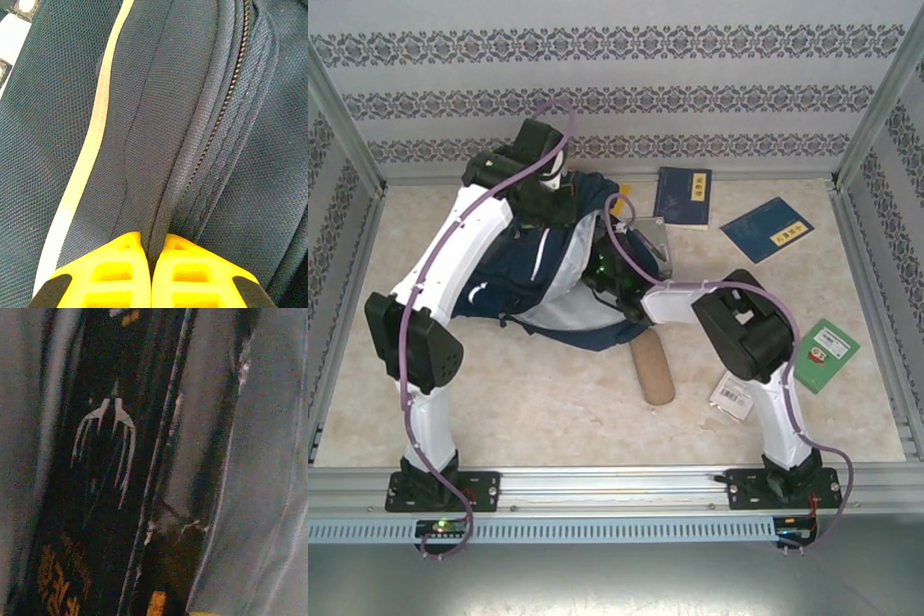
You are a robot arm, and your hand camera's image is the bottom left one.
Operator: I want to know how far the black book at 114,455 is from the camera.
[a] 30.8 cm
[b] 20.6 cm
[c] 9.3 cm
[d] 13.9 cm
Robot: c
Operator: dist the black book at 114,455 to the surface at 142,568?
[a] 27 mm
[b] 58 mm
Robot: a
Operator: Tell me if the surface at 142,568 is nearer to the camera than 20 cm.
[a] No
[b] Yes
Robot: b
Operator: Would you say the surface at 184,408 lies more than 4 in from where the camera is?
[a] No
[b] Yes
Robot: a
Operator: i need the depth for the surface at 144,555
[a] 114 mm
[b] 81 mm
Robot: b
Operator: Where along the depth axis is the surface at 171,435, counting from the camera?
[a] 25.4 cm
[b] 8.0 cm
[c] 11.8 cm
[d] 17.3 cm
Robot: b
